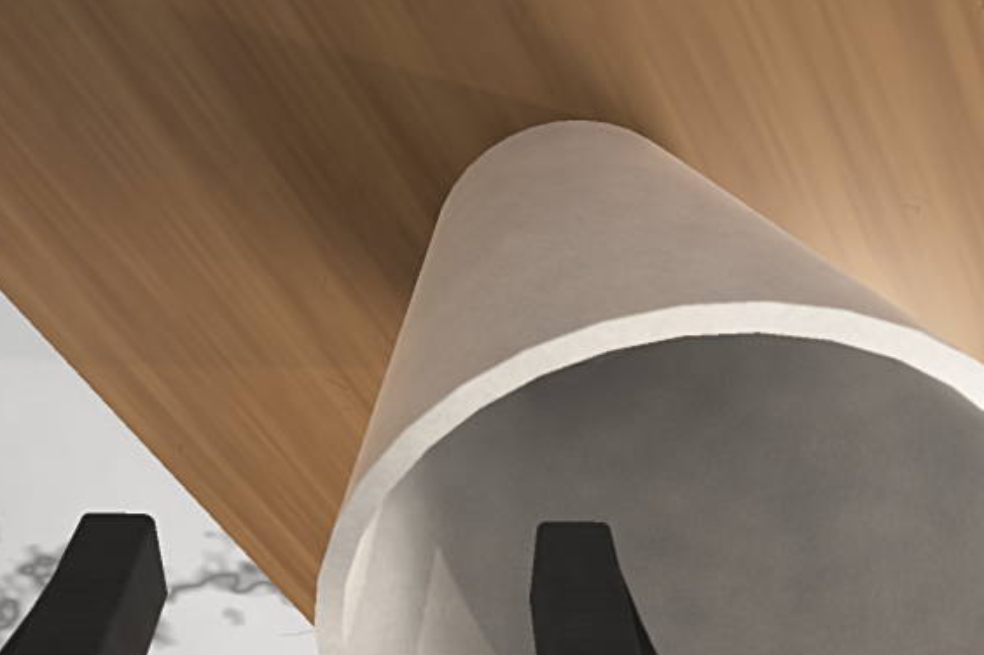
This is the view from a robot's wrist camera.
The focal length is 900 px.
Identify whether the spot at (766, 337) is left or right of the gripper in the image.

right

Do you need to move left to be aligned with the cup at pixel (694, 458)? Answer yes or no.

no

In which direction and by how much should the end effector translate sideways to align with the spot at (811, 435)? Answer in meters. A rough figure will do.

right: 0.07 m

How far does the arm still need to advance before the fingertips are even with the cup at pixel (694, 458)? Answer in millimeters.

38 mm

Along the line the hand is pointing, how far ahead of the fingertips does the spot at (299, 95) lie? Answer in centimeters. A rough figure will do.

8 cm

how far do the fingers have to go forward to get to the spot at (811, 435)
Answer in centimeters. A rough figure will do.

2 cm

